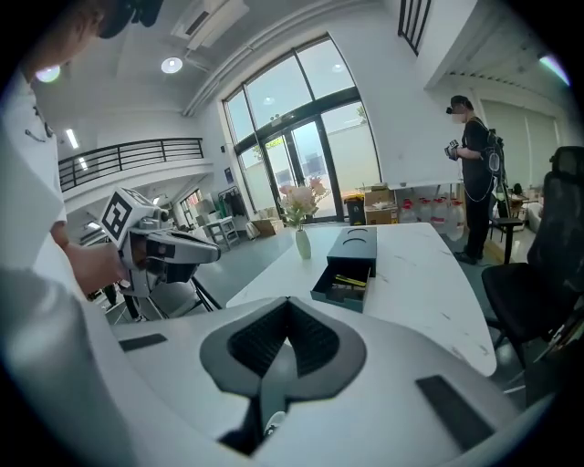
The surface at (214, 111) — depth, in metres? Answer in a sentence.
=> The camera is 3.14 meters from the surface at (214, 111).
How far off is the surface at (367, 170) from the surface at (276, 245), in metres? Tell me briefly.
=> approx 2.44 meters
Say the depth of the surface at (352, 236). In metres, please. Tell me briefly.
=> Maybe 0.51 meters.
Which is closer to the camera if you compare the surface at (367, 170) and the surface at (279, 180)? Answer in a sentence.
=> The surface at (367, 170) is closer to the camera.
